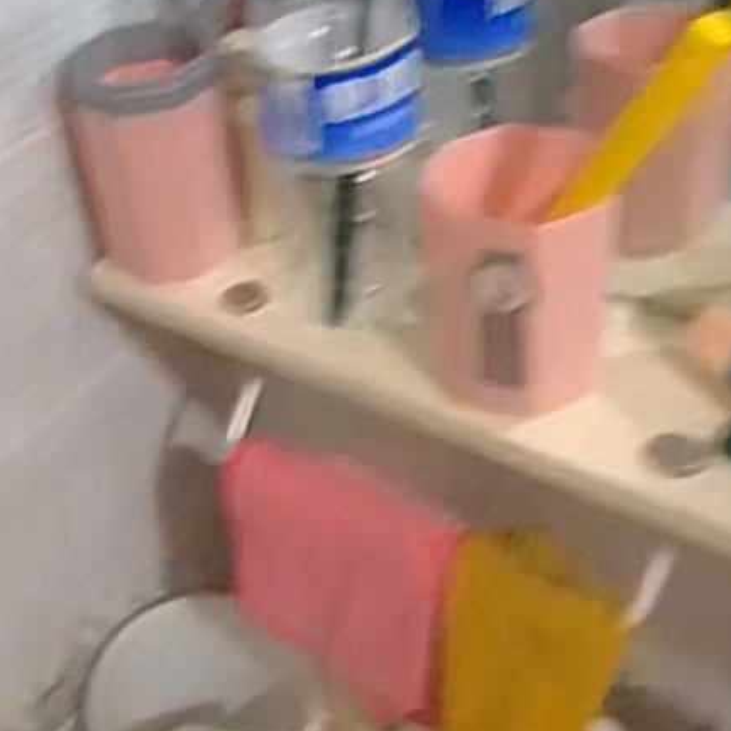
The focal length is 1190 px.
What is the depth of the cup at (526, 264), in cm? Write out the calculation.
Edge pixels: (515, 124), (515, 417)
True size ≈ 11.5 cm
Apparent size = 417 - 124 = 293 px
Distance = focal length · true size / apparent size = 1190 · 11.5 / 293 = 46.7 cm
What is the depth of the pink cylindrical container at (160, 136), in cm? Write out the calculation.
Edge pixels: (120, 26), (185, 283)
True size ≈ 12.7 cm
Apparent size = √((185 - 120)² + (283 - 26)²) = 265 px
Distance = focal length · true size / apparent size = 1190 · 12.7 / 265 = 57.0 cm
